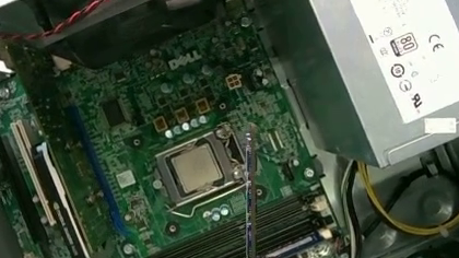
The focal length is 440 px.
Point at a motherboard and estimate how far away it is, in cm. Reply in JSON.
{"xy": [114, 160], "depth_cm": 34.9}
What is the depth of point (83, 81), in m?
0.35
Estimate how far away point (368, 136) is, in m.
0.21
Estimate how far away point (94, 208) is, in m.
0.31
